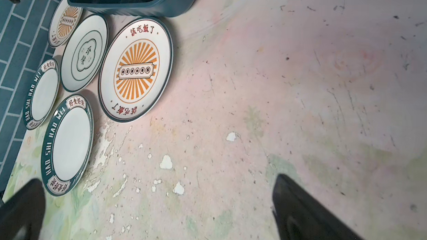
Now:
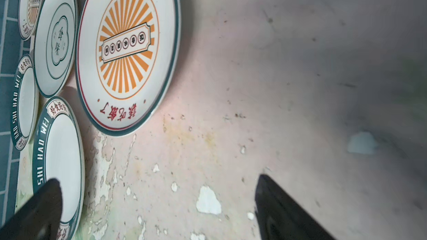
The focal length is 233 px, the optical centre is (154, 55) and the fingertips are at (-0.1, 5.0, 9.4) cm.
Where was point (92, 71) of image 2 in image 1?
[110, 82]
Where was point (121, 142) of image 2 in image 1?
[121, 130]
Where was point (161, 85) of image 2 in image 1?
[154, 99]
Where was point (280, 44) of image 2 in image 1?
[212, 91]
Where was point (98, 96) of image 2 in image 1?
[111, 98]
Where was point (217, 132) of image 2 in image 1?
[178, 128]
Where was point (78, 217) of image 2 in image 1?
[79, 177]
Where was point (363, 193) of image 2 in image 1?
[228, 156]
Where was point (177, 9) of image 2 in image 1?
[170, 61]
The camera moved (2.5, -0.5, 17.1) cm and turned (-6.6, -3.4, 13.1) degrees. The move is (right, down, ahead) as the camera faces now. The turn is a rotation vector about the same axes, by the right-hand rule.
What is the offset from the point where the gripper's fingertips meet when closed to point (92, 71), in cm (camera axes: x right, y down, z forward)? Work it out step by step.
Same point in image 1: (110, 82)
Lens distortion: small
Without the rotation = (110, 82) rotated by (6.6, 3.4, -13.1) degrees = (128, 63)
Shift in x = 128 - 92 = 36 px
Pixels from centre = 128 - 154 = -26 px
Depth = (focal length · move right - pixels from centre · move ahead) / shift = (233 · 2.5 - (-26) · 17.1) / 36 = (582.5 - (-444.6)) / 36 = 1027.1 / 36 = 28.5 cm
Right of the camera = (x - centre x) · depth / focal length = (92 - 154) · 28.5 / 233 = -7.6 cm
Down from the camera = (y - centre y) · depth / focal length = (71 - 55) · 28.5 / 233 = 2.0 cm
Offset = (right, down, depth) - fingertips = (-7.6, 2.0, 28.5) - (-0.1, 5.0, 9.4) = (-7.5, -3.0, 19.1) cm
Would closing now pinch that exact spot? no
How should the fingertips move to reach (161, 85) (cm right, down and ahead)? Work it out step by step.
Same point in image 1: (154, 99)
Lens distortion: small, but non-square pixels can throw off triangulation
Estimated depth ≈ 19.2 cm
Right of the camera ≈ 0.6 cm
Down from the camera ≈ 2.3 cm
Offset = (right, down, depth) - fingertips = (0.6, 2.3, 19.2) - (-0.1, 5.0, 9.4) = (0.7, -2.7, 9.8) cm
Would closing now pinch that exact spot? no
